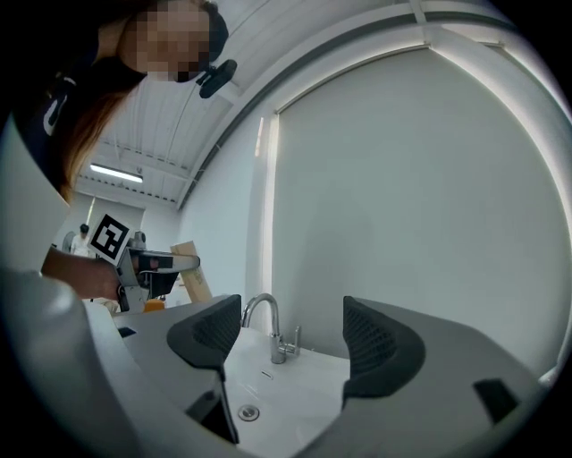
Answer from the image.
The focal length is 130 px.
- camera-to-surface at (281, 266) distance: 29 inches.
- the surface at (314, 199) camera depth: 27 inches.
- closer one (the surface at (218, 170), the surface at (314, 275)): The surface at (314, 275).
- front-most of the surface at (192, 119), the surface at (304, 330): The surface at (304, 330).
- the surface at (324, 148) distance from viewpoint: 28 inches.
